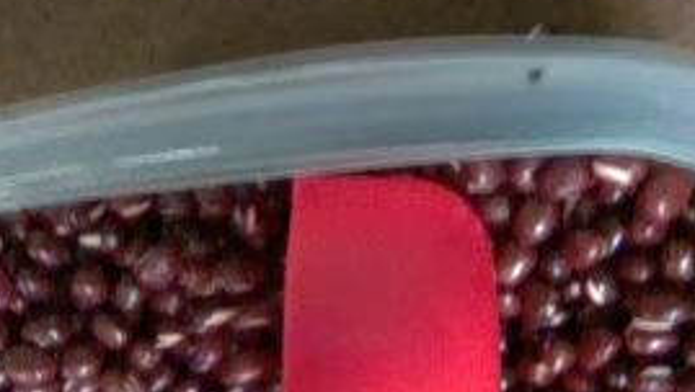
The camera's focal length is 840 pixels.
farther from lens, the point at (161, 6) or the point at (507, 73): the point at (161, 6)
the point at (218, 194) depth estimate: 120mm
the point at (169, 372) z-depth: 126mm
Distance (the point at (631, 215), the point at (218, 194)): 57mm
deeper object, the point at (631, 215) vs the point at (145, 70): the point at (145, 70)
